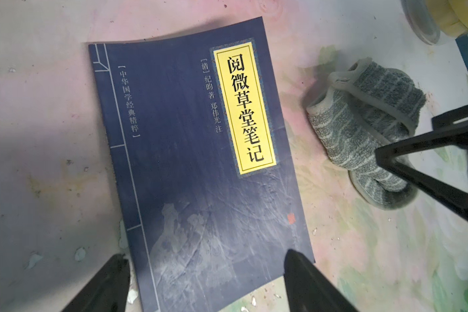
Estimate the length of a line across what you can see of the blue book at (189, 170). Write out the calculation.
Real size ≈ 12.8 cm
Endpoints: (116, 186), (289, 149)
Apparent size = √((289 - 116)² + (186 - 149)²) = 177 px
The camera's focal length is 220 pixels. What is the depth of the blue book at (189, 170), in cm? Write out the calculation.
Distance from the camera = focal length · real size / apparent size = 220 · 12.8 / 177 = 15.9 cm
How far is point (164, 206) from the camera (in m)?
0.148
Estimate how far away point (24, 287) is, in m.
0.121
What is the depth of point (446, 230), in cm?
28.7
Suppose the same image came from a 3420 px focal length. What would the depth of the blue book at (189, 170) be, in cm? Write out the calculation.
Distance from the camera = focal length · real size / apparent size = 3420 · 12.8 / 177 = 247.3 cm
